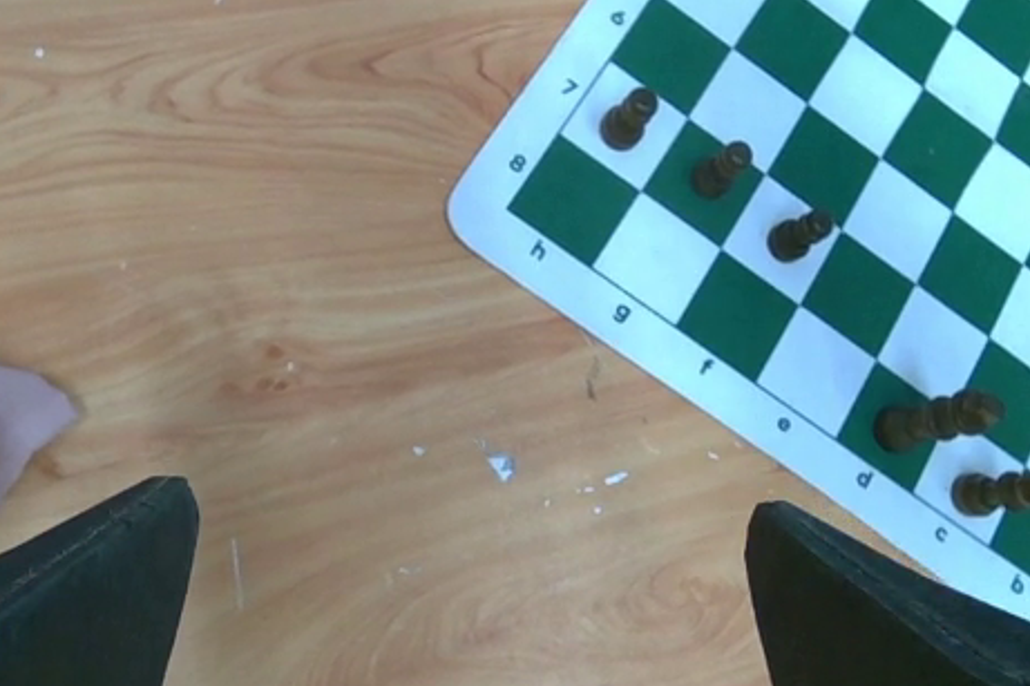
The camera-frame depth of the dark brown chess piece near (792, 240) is 14 in.
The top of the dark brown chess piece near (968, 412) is 2 in above the table.
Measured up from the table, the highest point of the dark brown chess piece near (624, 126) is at 1 in.
